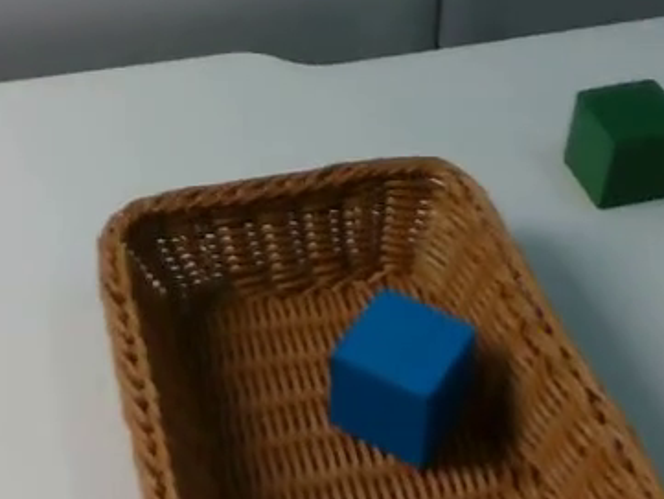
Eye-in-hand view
Please report the distance between the lens and point (173, 161). Roughly is fine. Write numbers in words.
Answer:
seventy-one centimetres
Going by depth from the camera, is point (538, 312) the nearer one relative to point (604, 70)? Answer yes or no.
Answer:
yes
From where the camera sits, does point (260, 481) lie nearer than point (499, 207)? Answer yes or no.
Answer:
yes
